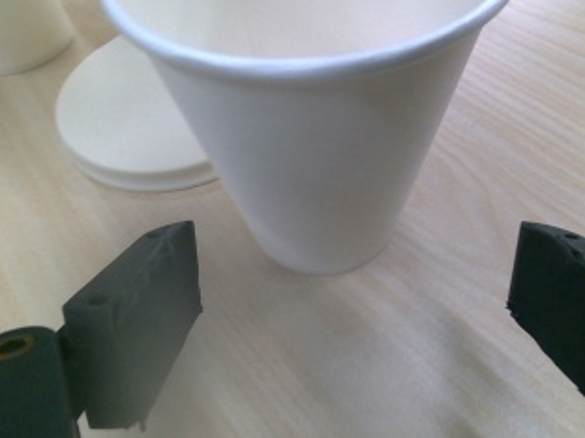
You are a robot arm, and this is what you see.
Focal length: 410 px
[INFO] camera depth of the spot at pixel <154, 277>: 7.7 cm
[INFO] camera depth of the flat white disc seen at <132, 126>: 16.9 cm
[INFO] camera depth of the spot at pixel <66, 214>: 16.2 cm
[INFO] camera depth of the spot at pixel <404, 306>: 12.8 cm
